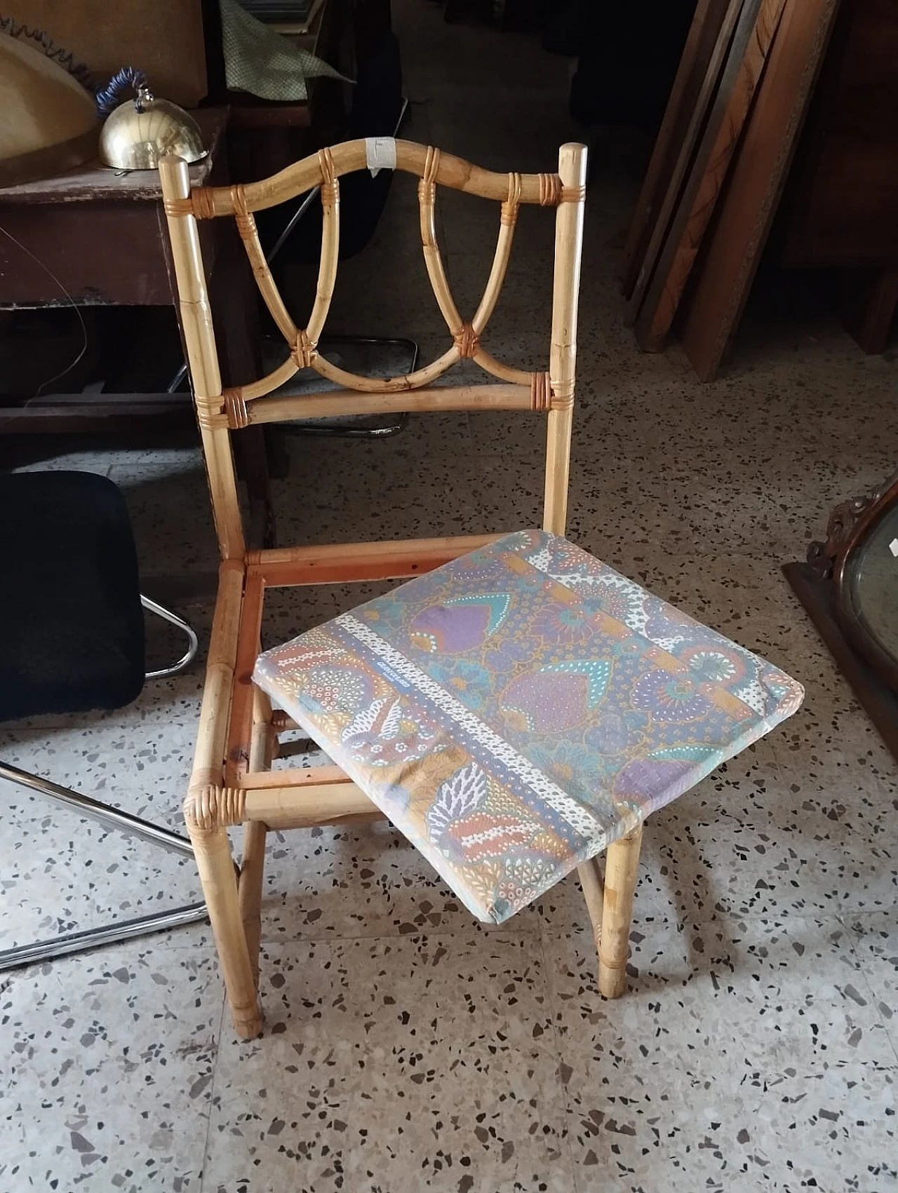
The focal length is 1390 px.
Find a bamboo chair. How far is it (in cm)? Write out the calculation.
Position in the image: (246, 570)
Opposite edges: (253, 1036), (396, 141)
Size in the image = √((396 - 253)² + (1036 - 141)²) = 906 px
True size ≈ 97.4 cm
Distance = focal length · true size / size in the image = 1390 · 97.4 / 906 = 149.4 cm
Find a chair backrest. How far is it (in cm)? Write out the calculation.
Position in the image: (307, 338)
Opposite edges: (182, 323), (576, 294)
Size in the image = √((576 - 182)² + (323 - 294)²) = 395 px
True size ≈ 42.8 cm
Distance = focal length · true size / size in the image = 1390 · 42.8 / 395 = 150.6 cm
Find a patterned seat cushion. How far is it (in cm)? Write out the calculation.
Position in the image: (522, 711)
Opposite edges: (288, 711), (799, 702)
Size in the image = √((799 - 288)² + (711 - 702)²) = 511 px
True size ≈ 50.9 cm
Distance = focal length · true size / size in the image = 1390 · 50.9 / 511 = 138.5 cm
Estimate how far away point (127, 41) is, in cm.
186.8
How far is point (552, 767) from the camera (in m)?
1.322
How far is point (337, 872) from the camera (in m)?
1.775
